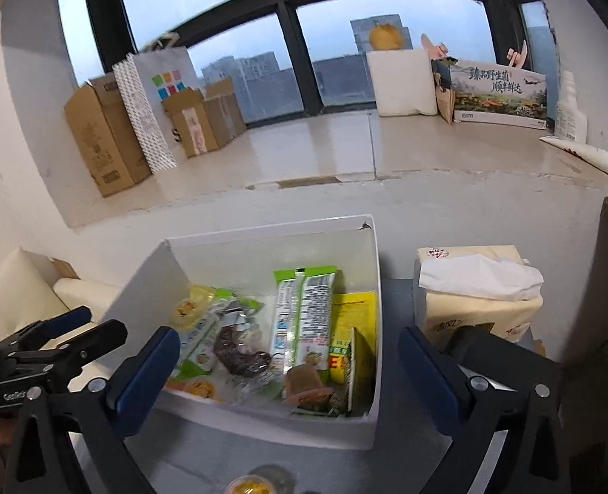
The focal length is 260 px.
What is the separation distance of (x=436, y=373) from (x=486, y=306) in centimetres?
16.5

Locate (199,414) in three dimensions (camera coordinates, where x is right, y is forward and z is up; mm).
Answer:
(-87, 177, -144)

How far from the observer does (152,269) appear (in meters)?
0.309

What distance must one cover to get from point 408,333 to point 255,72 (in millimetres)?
940

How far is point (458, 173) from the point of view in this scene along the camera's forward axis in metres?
0.295

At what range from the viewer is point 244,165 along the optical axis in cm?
48.7

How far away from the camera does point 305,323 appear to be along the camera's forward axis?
26.2 cm

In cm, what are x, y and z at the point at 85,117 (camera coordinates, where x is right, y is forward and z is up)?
(-65.9, 51.7, 40.9)

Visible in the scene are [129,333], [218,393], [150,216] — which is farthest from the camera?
[150,216]

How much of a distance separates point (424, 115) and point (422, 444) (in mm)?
672

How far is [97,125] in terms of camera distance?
533mm

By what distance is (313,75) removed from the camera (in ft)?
2.363

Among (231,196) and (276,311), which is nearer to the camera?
(276,311)

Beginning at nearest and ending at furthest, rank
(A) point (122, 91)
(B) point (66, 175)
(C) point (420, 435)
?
1. (C) point (420, 435)
2. (A) point (122, 91)
3. (B) point (66, 175)

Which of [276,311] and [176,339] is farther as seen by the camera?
[276,311]

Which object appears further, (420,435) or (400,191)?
(400,191)

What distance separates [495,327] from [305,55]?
0.854 meters

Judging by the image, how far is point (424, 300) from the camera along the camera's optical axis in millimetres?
227

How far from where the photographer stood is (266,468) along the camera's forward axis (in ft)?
0.589

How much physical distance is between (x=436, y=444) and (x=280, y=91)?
38.03 inches

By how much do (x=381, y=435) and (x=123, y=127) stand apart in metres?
0.894

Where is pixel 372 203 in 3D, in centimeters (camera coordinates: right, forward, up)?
(9.5, 35.2, 6.1)

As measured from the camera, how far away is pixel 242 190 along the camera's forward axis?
39.0 cm
